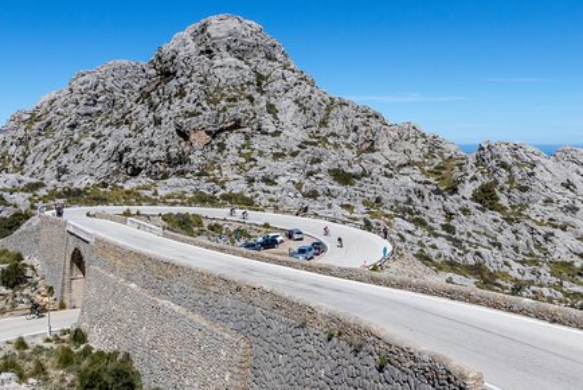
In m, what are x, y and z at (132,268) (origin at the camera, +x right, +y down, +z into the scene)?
(-7.23, 3.32, 23.96)

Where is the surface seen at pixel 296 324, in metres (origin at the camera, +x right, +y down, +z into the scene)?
(0.12, 3.56, 14.67)

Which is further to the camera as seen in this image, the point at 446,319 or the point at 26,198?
the point at 26,198

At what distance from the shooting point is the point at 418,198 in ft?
210

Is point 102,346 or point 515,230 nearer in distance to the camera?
point 102,346

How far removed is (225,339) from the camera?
56.8 ft

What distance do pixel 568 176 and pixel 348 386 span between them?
3117 inches

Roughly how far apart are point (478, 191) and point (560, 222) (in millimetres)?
11204

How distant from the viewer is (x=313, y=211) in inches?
2202

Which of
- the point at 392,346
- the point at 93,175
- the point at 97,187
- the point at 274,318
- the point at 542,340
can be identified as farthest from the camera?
the point at 93,175

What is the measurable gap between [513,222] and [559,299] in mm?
23460

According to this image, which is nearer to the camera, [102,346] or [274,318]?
[274,318]

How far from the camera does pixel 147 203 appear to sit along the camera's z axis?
54219mm

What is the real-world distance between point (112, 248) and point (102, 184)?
124 ft

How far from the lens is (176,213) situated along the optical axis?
46901mm

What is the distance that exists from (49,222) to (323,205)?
29784 mm

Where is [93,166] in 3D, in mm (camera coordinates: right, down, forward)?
(-28530, -4137, 76393)

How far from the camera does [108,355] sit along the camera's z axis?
912 inches

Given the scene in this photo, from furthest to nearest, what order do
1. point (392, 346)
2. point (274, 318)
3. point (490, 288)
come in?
point (490, 288) > point (274, 318) > point (392, 346)

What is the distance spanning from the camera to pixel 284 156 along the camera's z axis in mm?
70923

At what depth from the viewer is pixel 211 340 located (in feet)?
58.5

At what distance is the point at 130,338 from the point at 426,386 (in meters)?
15.8

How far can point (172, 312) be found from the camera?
20.2 meters
